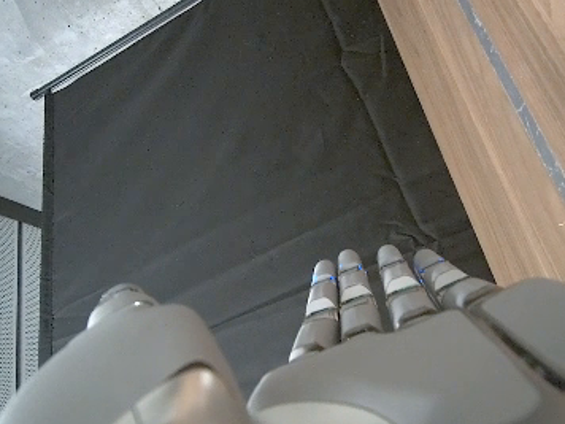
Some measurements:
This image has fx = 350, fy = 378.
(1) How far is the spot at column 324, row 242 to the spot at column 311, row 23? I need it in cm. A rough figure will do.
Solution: 47 cm
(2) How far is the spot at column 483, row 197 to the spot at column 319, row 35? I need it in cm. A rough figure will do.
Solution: 50 cm
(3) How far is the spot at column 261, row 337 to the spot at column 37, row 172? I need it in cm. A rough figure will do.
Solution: 132 cm
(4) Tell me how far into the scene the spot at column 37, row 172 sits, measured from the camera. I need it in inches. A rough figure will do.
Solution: 58 in
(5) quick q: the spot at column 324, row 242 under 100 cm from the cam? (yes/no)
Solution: Yes
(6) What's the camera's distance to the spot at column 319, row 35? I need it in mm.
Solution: 783 mm
